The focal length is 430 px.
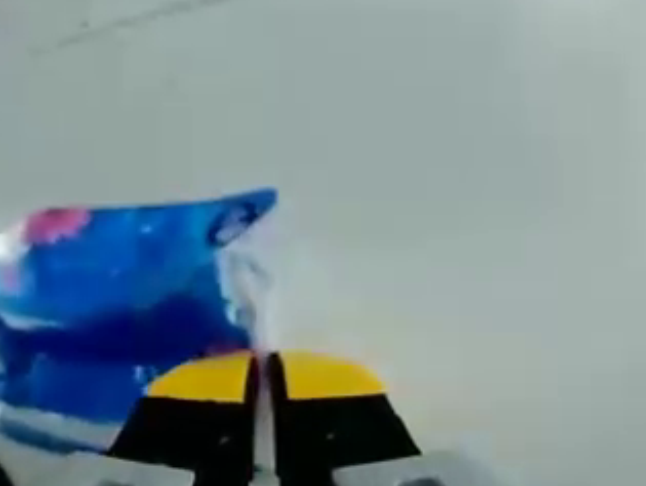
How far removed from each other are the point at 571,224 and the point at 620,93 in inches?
3.46

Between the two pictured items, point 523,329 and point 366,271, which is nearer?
point 523,329

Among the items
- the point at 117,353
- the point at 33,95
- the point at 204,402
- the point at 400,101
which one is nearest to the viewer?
the point at 204,402

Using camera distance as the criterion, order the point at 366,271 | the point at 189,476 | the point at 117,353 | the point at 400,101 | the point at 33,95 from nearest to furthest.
the point at 189,476, the point at 117,353, the point at 366,271, the point at 400,101, the point at 33,95

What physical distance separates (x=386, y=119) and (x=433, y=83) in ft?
0.112

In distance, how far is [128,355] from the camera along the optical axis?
0.130 m

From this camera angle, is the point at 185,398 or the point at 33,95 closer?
the point at 185,398

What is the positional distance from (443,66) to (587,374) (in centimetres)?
15.8

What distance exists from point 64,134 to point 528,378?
27.2cm

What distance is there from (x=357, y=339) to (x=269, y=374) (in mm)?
48

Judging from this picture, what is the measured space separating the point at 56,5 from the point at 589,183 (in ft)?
1.712

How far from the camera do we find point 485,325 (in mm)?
138

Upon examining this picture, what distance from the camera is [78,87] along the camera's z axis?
0.257 metres

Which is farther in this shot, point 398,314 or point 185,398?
point 398,314

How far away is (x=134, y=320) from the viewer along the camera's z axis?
12.5cm

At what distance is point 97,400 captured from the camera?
128 millimetres

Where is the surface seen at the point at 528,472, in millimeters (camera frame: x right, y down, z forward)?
(65, 73, 111)

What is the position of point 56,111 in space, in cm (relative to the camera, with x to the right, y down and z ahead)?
(-18.0, -8.4, 24.6)

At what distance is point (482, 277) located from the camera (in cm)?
14.6

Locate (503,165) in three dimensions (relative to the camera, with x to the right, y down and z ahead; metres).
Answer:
(0.075, -0.029, 0.168)

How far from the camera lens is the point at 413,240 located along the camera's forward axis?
159 mm

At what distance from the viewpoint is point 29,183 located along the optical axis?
212 millimetres

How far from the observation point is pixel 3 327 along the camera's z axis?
5.16 inches
